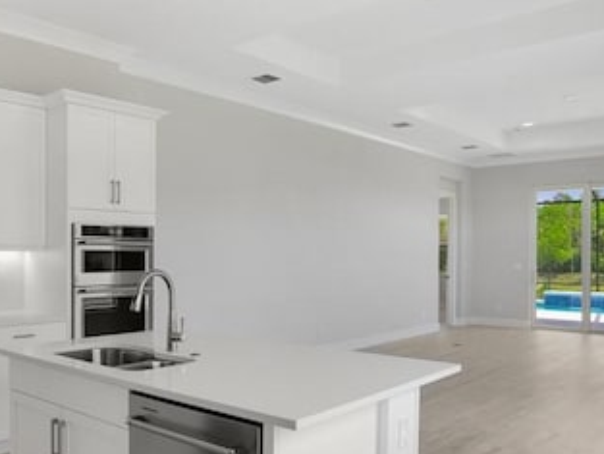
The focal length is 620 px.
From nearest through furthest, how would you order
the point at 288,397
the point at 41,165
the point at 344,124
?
the point at 288,397 < the point at 41,165 < the point at 344,124

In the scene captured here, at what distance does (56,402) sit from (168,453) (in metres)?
0.68

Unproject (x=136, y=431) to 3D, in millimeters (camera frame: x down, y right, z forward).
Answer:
(682, -553, 1990)

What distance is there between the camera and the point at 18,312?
4143 mm

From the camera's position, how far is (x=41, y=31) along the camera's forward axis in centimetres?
430

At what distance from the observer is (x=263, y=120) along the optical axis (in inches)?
263

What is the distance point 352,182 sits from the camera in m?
8.22

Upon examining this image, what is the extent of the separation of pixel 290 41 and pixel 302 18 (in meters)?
1.14

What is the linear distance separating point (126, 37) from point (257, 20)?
1.03m

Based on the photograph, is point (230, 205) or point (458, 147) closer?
point (230, 205)

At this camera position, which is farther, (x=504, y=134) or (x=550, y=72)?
(x=504, y=134)

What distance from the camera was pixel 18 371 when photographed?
2.52 metres

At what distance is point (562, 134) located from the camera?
10.2 meters

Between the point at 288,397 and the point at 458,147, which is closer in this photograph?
the point at 288,397

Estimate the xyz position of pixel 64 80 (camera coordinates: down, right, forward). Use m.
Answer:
(-1.11, -1.80, 4.53)

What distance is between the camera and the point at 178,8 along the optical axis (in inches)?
164

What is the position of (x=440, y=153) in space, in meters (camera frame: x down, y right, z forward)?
(-1.14, 2.10, 10.44)

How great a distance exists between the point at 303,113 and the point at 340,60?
124 cm

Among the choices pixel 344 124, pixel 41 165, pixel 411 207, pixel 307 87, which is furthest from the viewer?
pixel 411 207

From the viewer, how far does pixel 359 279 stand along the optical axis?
8326 millimetres

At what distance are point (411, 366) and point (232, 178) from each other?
410 cm

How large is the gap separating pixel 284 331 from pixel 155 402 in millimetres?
4937

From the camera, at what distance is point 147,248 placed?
4452 mm
